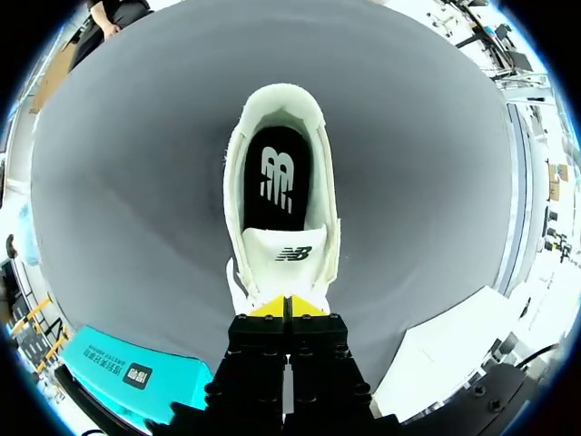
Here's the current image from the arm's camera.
Of the two, the tongue at pixel <292, 253> and the surface at <419, 123>, the farther is the surface at <419, 123>.
The straight-line distance between the tongue at pixel <292, 253> and the surface at <295, 345> is 6.3 centimetres.
The surface at <392, 167> lies at roughly 21.8 centimetres from the camera.
The range from the camera to the surface at <255, 267> is 12.2 centimetres.
A string stretched from the surface at <419, 123> to the surface at <255, 267> would measure 29.3 centimetres.
